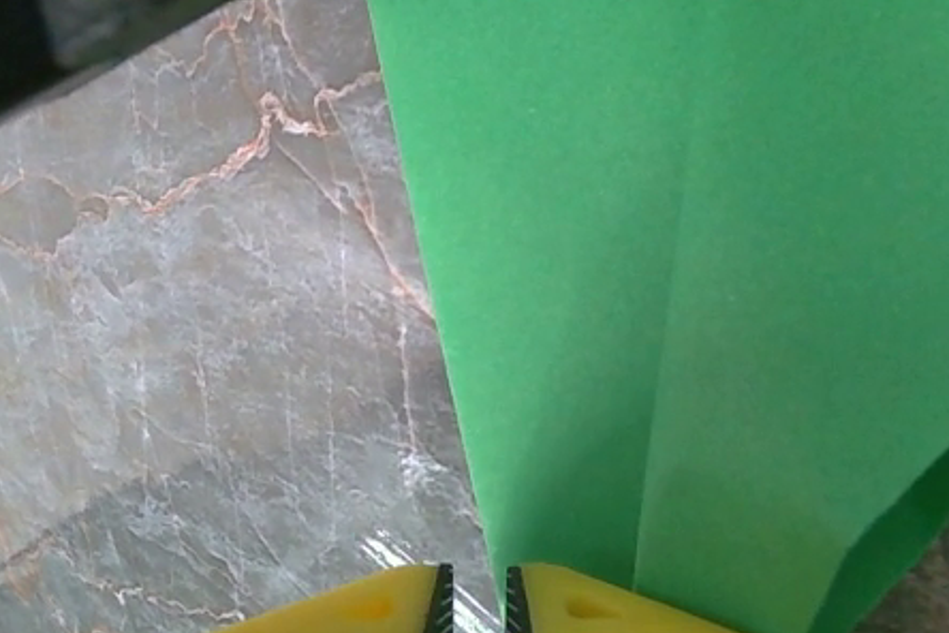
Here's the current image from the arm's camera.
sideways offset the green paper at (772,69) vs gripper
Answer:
right by 2.5 centimeters
